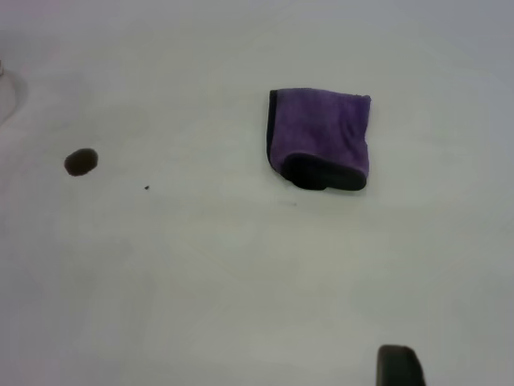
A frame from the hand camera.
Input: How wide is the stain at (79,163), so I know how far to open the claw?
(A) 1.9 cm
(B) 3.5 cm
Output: (B) 3.5 cm
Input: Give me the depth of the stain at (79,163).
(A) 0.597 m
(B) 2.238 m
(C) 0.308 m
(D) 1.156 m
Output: (A) 0.597 m
